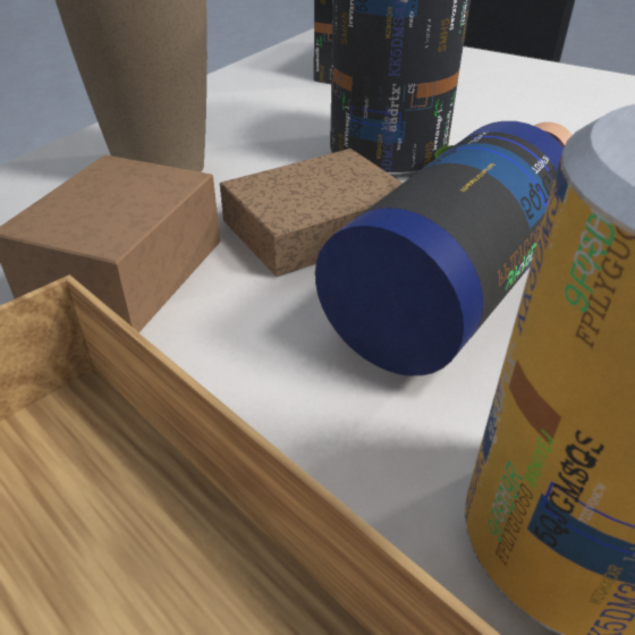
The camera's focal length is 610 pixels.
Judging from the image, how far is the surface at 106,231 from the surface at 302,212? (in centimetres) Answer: 9
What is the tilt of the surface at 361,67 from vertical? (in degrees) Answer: 0
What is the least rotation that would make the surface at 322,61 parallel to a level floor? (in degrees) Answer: 90
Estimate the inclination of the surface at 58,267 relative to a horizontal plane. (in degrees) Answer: 90
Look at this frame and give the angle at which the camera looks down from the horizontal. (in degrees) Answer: 40
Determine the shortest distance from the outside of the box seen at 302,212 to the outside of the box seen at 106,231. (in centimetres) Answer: 1
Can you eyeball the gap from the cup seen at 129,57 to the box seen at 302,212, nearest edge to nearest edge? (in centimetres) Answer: 5
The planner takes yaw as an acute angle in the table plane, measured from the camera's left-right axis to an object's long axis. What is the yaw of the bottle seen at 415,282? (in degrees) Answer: 54
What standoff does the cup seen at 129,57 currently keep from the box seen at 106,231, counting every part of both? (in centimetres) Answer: 3
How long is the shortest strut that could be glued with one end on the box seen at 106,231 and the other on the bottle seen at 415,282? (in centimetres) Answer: 7
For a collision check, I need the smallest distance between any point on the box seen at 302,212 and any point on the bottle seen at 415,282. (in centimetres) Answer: 1
